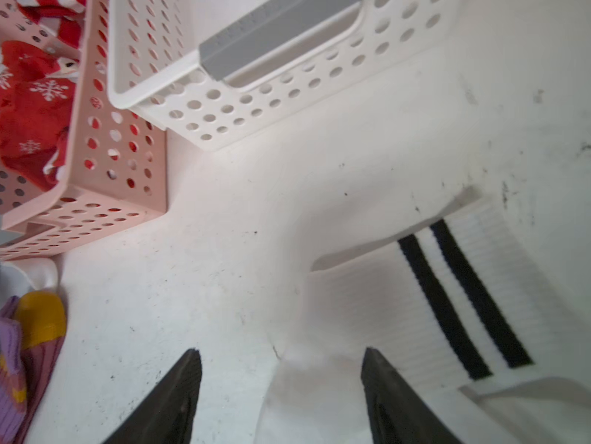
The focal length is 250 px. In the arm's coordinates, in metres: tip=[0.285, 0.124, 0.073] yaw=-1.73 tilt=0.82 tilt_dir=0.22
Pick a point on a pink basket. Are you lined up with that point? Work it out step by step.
Pink basket: at (117, 199)
Where the gripper would land, going straight down: (319, 338)
Offset right in the image ≈ -0.129 m
Offset up in the image ≈ 0.083 m
Image right, in the arm's axes = (cos(yaw), sin(yaw)) = (cos(-1.73), sin(-1.73)) = (-0.159, -0.987)
Image up, in the arm's axes = (-sin(yaw), cos(yaw)) = (0.987, -0.159)
Move = offset right × image right + offset up × image up = -0.129 × (-0.159, -0.987) + 0.083 × (0.987, -0.159) = (0.102, 0.114) m
Goal = tip + move = (0.285, 0.124) + (0.102, 0.114) = (0.387, 0.238) m
Length of the move = √(0.102² + 0.114²) = 0.153 m
Lined up (within 0.02 m)? 0.153 ≥ 0.02, so no
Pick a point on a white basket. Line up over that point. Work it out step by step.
White basket: at (164, 84)
Where the gripper would land, going straight down: (319, 338)
Offset right in the image ≈ -0.057 m
Offset up in the image ≈ 0.121 m
Image right, in the arm's axes = (cos(yaw), sin(yaw)) = (cos(-1.73), sin(-1.73)) = (-0.159, -0.987)
Image up, in the arm's axes = (-sin(yaw), cos(yaw)) = (0.987, -0.159)
Move = offset right × image right + offset up × image up = -0.057 × (-0.159, -0.987) + 0.121 × (0.987, -0.159) = (0.128, 0.037) m
Goal = tip + move = (0.285, 0.124) + (0.128, 0.037) = (0.413, 0.161) m
Length of the move = √(0.128² + 0.037²) = 0.133 m
Lined up before moving (within 0.02 m)? 0.133 ≥ 0.02, so no
